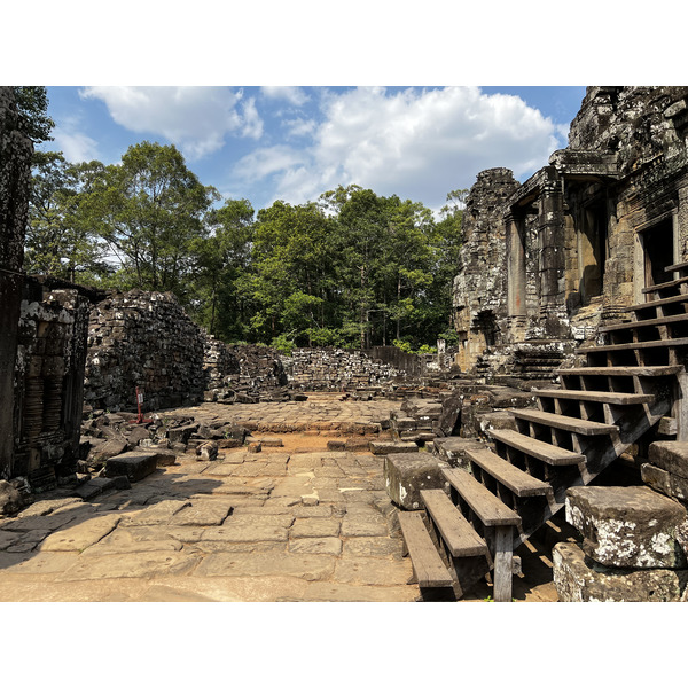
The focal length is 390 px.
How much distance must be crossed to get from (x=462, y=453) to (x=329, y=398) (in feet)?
45.5

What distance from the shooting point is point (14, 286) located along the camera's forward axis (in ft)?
13.2

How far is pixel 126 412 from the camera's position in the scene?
10797 mm

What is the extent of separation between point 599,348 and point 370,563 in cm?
284

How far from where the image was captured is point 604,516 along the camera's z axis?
204 cm

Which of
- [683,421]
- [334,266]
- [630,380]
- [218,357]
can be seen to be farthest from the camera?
[334,266]

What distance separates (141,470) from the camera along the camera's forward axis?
5.44 metres

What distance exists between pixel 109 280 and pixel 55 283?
953 inches

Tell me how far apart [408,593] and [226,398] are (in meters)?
13.9

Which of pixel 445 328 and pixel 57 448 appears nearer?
pixel 57 448

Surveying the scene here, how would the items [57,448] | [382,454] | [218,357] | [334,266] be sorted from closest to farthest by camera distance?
[57,448] → [382,454] → [218,357] → [334,266]

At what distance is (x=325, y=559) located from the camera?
297cm

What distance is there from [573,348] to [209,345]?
50.1ft

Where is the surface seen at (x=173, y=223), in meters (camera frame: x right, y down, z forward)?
(-11.90, -8.46, 27.36)

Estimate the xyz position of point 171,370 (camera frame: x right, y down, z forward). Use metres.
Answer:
(-6.38, 1.00, 14.47)

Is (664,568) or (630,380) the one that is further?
(630,380)

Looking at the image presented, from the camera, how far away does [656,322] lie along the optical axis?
3143mm

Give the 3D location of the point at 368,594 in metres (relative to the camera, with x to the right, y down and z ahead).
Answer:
(0.15, 1.56, 2.44)

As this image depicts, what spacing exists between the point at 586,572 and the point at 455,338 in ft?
96.3

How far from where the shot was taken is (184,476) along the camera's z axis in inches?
223

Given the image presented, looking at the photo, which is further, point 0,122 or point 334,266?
point 334,266

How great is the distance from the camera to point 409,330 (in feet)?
110

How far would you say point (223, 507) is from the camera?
4.09m
